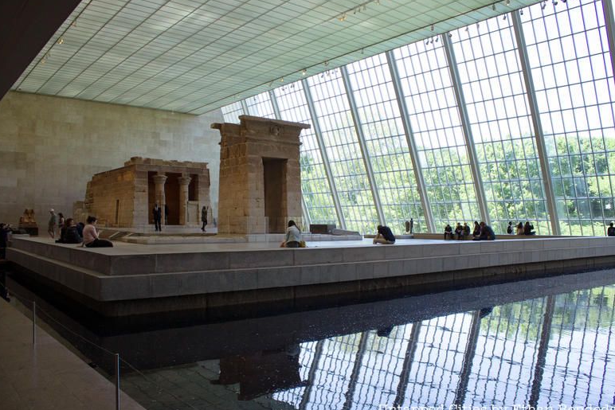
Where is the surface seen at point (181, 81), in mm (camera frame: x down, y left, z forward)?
(-8518, 8711, 35589)

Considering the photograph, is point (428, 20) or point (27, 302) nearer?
point (27, 302)

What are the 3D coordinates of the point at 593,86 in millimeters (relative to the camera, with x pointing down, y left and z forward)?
(-5573, -13446, 24162)

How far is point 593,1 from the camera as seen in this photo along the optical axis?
23023mm

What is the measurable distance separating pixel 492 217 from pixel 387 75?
10806mm

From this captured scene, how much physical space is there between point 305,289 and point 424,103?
21842 millimetres

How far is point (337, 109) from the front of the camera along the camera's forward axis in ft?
118

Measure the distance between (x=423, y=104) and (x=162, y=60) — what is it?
625 inches

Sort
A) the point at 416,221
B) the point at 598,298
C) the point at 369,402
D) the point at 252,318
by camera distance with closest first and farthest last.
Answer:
the point at 369,402
the point at 252,318
the point at 598,298
the point at 416,221

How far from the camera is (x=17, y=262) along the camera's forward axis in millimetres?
18188

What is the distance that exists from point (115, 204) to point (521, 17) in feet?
79.1

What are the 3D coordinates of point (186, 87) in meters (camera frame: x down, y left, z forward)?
(-8.48, 8.79, 37.34)

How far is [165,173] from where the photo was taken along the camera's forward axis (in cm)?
3021

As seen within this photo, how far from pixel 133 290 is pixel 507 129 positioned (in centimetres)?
2369

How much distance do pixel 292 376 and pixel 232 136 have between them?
14.9 metres

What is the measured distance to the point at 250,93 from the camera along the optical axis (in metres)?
40.1

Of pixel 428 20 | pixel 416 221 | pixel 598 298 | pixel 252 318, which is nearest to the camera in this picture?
pixel 252 318

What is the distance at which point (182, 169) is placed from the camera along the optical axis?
29.6 metres

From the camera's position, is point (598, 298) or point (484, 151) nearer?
point (598, 298)

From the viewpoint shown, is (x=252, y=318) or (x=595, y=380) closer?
(x=595, y=380)

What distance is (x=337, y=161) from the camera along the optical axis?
1471 inches

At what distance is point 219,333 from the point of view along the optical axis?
329 inches

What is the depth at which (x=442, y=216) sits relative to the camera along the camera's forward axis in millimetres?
31631
